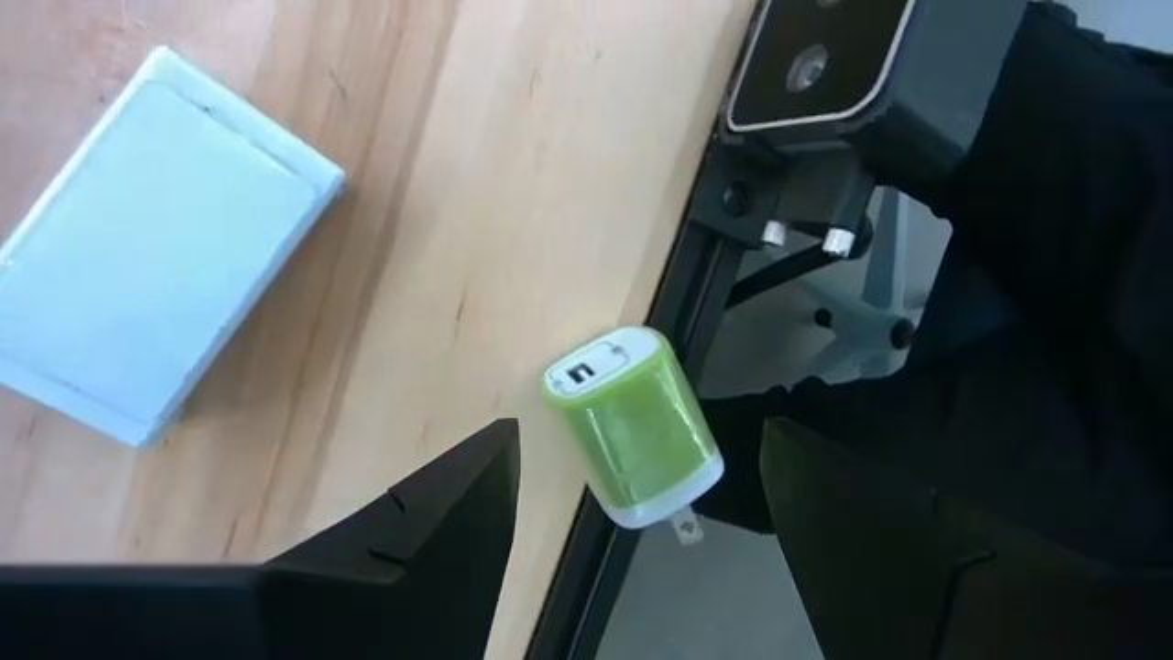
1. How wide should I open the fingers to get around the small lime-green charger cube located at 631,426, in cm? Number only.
3
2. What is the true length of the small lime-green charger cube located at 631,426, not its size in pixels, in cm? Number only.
4
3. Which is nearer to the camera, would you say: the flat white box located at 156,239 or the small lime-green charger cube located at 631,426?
flat white box
